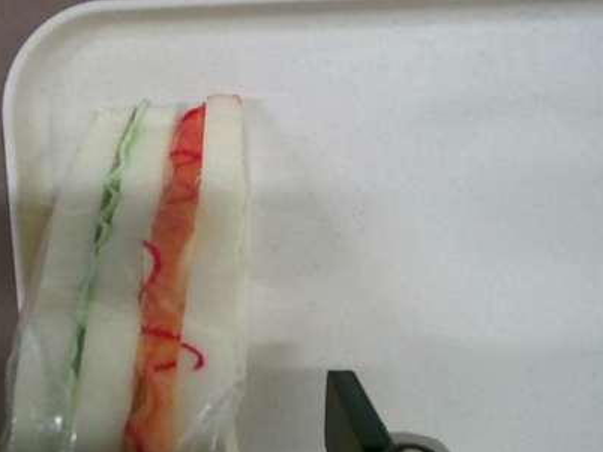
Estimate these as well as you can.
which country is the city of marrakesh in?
morocco
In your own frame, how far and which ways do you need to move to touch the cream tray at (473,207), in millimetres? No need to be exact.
Right 88 mm; up 45 mm; forward 30 mm.
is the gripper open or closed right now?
i can't tell, since only one dark piece that may be part of the gripper shows at the bottom edge.
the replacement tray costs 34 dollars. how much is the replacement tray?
the replacement tray costs 34 dollars.
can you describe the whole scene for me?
a sandwich in clear plastic wrap lies on the left side of a pale, off-white tray, with green and orange-red filling showing between the white layers. the rest of the tray in view is mostly empty. a dark piece, possibly part of the gripper, pokes in at the bottom edge.
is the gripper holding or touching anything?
it doesn't look like it's holding anything, though only a small dark part that may be the gripper is in view.
